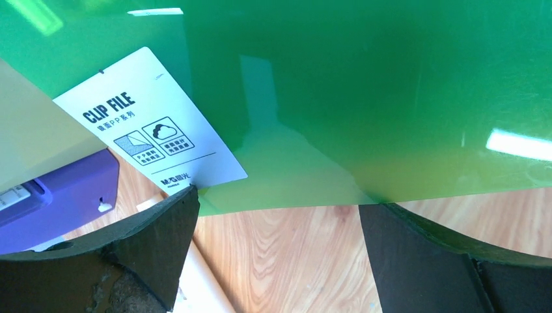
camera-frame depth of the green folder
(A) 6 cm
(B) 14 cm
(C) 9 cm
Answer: (C)
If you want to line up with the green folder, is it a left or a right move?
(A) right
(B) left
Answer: (A)
